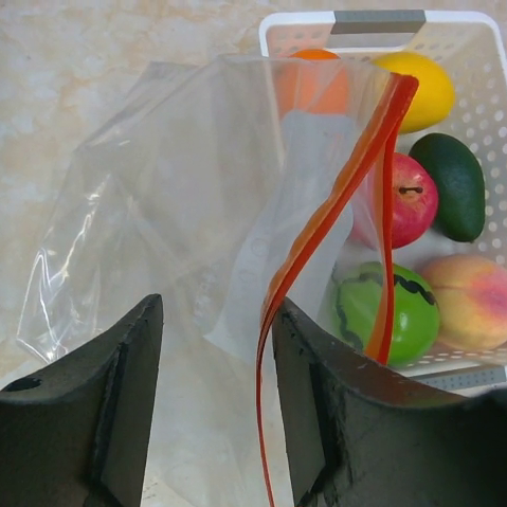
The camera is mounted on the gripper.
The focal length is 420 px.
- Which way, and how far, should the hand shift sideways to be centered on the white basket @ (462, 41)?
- right: 215 mm
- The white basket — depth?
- 363 mm
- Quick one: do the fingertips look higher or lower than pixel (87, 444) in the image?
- higher
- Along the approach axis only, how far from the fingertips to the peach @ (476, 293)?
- 102 mm
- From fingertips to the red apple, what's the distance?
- 243 mm
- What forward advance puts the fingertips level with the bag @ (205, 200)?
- 194 mm
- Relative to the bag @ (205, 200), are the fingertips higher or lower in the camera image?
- lower
